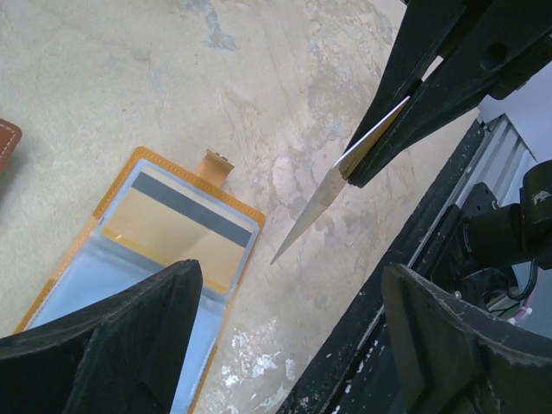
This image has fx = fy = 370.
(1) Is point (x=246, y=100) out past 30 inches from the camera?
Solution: No
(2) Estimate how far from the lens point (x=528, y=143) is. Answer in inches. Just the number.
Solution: 23.1
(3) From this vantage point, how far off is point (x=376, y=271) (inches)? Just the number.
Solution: 13.3
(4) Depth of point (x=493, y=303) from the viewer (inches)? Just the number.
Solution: 15.4
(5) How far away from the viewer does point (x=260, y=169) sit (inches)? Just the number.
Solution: 12.2
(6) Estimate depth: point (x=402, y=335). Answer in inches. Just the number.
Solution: 4.5
